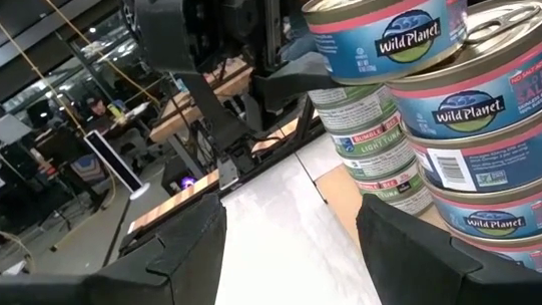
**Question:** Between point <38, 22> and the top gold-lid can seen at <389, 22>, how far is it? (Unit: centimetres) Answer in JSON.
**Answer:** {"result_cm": 475}

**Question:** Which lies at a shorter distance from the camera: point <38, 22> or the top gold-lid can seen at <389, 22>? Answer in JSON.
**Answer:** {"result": "top gold-lid can seen at <389, 22>"}

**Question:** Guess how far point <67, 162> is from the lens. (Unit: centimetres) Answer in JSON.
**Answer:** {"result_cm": 411}

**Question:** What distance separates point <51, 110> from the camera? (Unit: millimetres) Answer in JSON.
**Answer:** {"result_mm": 4009}

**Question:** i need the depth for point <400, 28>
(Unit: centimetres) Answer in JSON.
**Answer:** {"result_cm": 16}

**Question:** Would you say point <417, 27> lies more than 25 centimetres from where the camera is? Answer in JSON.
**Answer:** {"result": false}

